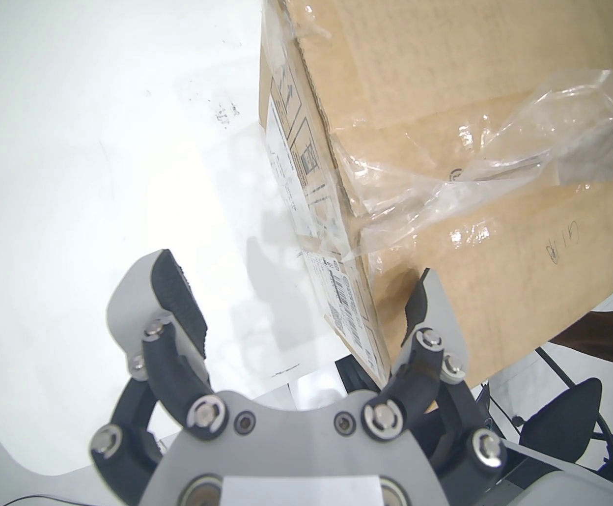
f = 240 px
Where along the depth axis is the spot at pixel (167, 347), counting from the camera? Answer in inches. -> About 2.8 inches.
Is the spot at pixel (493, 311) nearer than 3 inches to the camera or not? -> no
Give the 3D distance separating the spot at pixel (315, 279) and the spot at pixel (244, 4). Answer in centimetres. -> 30.1 centimetres or so.
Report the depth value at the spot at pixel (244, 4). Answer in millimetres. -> About 230 millimetres from the camera.
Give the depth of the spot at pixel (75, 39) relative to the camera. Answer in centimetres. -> Somewhere near 19.6 centimetres.
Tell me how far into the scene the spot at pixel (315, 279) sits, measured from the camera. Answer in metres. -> That's 0.255 metres.
